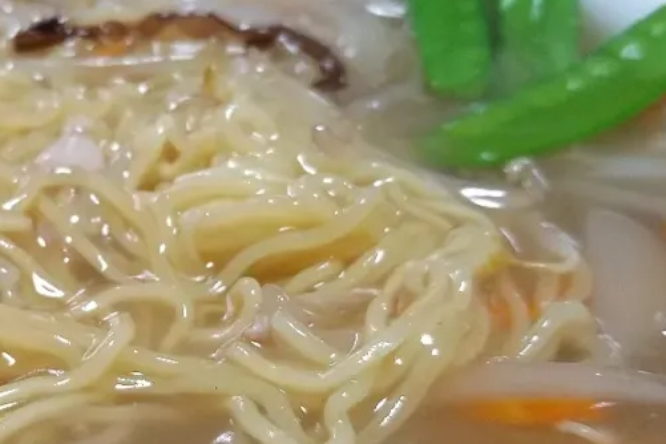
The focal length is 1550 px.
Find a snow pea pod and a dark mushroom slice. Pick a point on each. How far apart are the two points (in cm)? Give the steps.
Snow pea pod: at (581, 92), depth ≈ 24.2 cm
Dark mushroom slice: at (185, 31), depth ≈ 27.0 cm
Offset in the image plane ≈ 6.2 cm
Depth offset = 27.0 - 24.2 = 2.8 cm
Straight-line distance = √(offset in the image plane² + depth offset²) = √(6.2² + 2.8²) = 6.8 cm
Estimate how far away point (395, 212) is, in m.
0.227
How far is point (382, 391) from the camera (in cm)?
20.5
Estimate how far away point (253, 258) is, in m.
0.221
